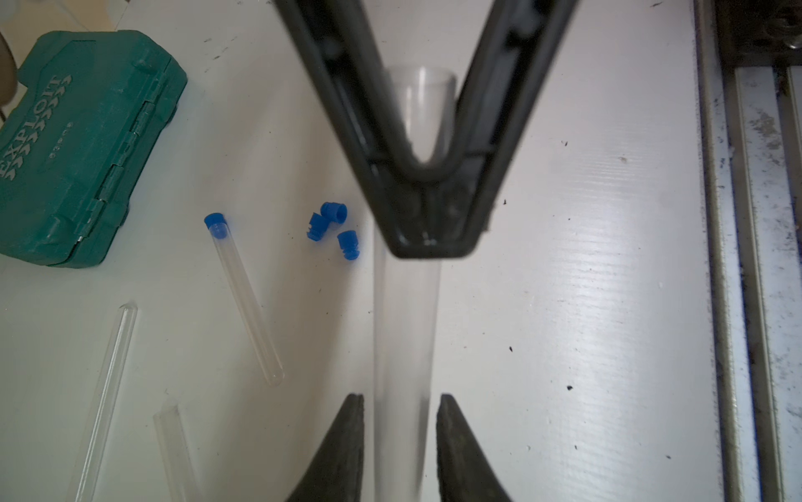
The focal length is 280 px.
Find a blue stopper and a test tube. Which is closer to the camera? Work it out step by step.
Blue stopper: at (349, 243), depth ≈ 22.9 cm
Test tube: at (215, 222), depth ≈ 26.6 cm
Compare the depths: 22.9 < 26.6
Closer to the camera: blue stopper
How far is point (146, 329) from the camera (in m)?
0.262
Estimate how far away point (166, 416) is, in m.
0.234
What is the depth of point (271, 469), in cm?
20.6
